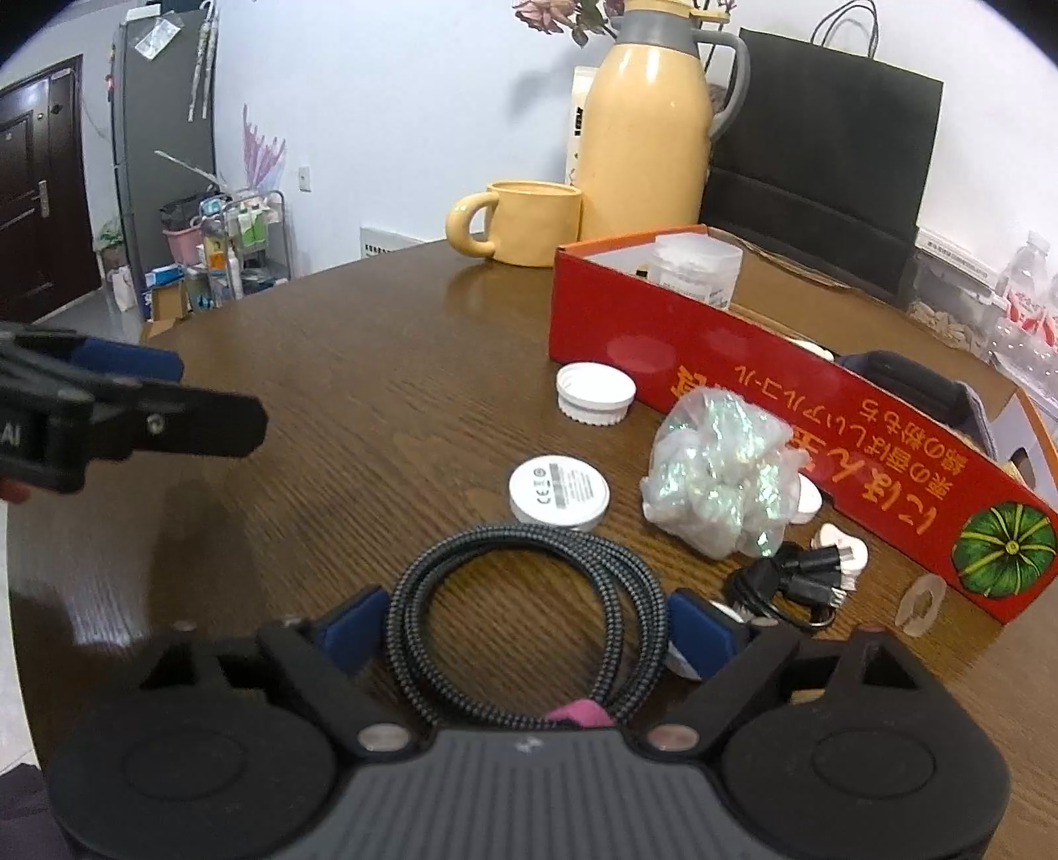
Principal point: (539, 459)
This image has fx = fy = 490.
**Question:** Tell me the coordinates of the white lid in the camera's frame of reference, where the axes are x right, y down, z forward, in mm.
**Answer:** (32, -42, 243)

**Question:** Could you estimate the x, y, z coordinates of the white disc relative to the camera? I'd like them in mm, and the axes are x right, y down, z forward.
**Answer:** (11, 6, 195)

